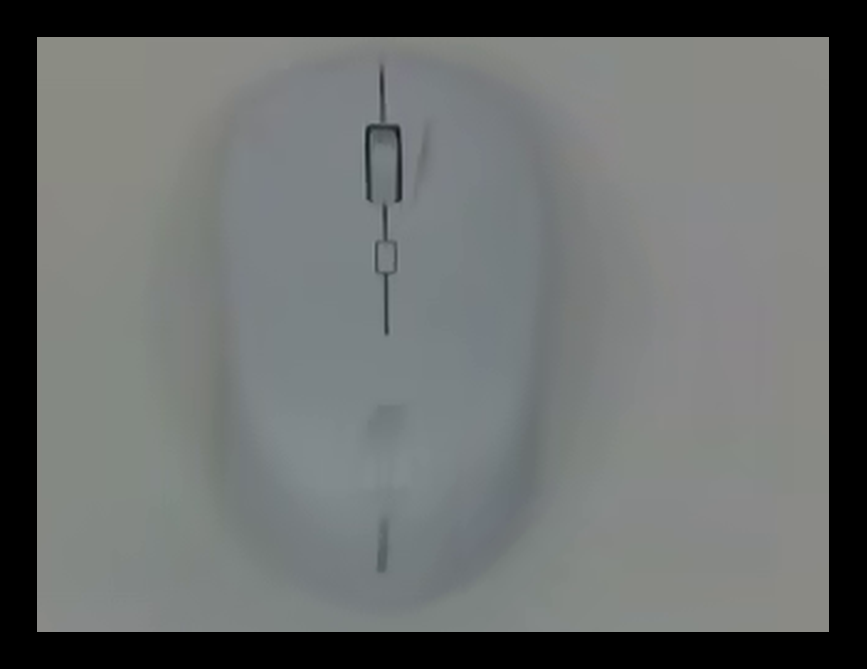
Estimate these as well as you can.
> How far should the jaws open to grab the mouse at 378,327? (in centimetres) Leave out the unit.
6.4
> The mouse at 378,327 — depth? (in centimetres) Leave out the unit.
27.8
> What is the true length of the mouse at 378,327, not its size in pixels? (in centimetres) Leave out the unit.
10.3
